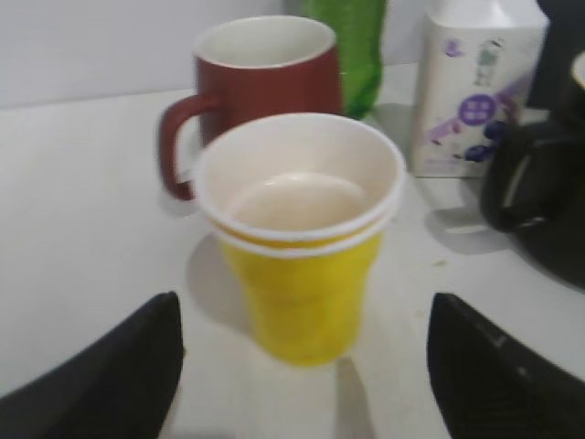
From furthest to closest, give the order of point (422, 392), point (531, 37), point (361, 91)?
point (361, 91)
point (531, 37)
point (422, 392)

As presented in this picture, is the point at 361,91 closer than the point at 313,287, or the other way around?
the point at 313,287

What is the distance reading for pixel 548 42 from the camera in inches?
11.84

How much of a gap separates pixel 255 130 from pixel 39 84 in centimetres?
28.6

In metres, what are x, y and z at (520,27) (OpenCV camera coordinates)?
(0.109, -0.084, 0.217)

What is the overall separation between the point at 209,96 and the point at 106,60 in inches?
7.53

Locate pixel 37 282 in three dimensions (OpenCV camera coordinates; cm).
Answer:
(-12.8, 3.9, 22.8)

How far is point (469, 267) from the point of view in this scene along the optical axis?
8.60 inches

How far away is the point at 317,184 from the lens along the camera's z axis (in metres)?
0.19

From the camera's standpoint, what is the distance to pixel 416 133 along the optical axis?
26.6 cm

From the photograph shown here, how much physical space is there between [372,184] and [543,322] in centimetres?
9.8

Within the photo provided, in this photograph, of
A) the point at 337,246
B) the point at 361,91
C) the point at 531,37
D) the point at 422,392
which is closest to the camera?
the point at 337,246

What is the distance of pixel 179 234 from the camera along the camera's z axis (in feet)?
0.82

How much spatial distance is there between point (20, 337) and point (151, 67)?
250mm

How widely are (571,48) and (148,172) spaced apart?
293 mm

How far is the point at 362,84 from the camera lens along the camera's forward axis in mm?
316

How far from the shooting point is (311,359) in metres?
0.18

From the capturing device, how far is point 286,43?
27.2 centimetres

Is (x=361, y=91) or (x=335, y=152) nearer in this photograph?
(x=335, y=152)

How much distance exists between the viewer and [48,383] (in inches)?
2.86

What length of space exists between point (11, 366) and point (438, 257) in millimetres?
198

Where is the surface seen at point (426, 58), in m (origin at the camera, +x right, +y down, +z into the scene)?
(0.072, -0.079, 0.245)

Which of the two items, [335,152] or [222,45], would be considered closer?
[335,152]
